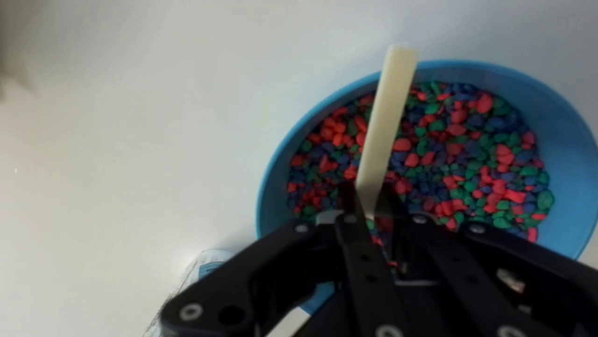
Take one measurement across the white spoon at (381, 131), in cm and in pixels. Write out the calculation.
Actual size ≈ 1.2 cm
Opposite edges: (367, 127), (396, 135)
Apparent size = sqrt((396 - 367)^2 + (135 - 127)^2) = 30 px
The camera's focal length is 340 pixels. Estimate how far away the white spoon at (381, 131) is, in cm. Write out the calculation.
Distance from the camera = focal length * actual size / apparent size = 340 * 1.2 / 30 = 13.6 cm
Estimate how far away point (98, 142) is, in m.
0.239
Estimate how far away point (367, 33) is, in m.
0.197
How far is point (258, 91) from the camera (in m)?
0.216
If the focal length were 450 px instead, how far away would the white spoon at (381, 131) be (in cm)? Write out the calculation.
Distance from the camera = focal length * actual size / apparent size = 450 * 1.2 / 30 = 18.0 cm
